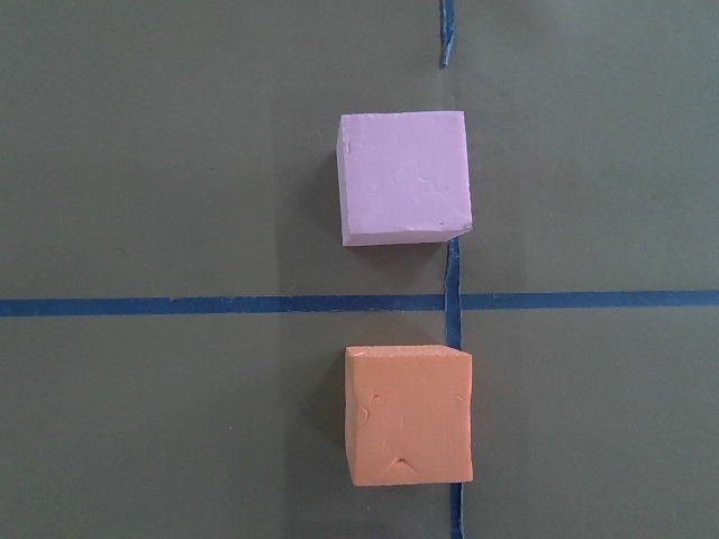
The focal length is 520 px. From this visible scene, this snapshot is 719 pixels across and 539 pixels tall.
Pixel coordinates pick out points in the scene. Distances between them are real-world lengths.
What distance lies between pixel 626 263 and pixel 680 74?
5.17 inches

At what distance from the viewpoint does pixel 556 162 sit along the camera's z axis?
0.330 m

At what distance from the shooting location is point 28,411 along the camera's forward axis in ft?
0.966

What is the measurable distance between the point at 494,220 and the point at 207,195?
0.577 feet

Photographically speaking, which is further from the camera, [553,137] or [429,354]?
[553,137]

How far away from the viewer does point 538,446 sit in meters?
0.319

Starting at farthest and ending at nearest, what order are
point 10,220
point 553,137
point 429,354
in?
1. point 553,137
2. point 10,220
3. point 429,354

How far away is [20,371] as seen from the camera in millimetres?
295

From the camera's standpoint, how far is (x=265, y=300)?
30.9 centimetres

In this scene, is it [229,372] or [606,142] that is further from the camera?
[606,142]

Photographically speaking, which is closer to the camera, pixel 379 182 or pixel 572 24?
pixel 379 182

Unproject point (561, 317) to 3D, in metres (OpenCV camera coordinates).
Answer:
(0.125, 0.028, 0.324)

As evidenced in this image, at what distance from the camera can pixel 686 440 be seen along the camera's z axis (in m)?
0.327

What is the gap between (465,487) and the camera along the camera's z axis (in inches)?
12.34

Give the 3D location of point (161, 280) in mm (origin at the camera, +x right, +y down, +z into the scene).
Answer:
(-116, 5, 305)

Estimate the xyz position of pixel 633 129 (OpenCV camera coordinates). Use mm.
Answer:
(176, -92, 336)

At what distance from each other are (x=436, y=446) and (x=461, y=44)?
0.799 feet

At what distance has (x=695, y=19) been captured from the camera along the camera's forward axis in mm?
343

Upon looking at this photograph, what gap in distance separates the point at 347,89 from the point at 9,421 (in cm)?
27.6

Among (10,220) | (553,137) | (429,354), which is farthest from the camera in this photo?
(553,137)

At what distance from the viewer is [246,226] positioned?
311 mm

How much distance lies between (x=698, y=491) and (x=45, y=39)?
48.5cm

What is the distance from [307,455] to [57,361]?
153 millimetres
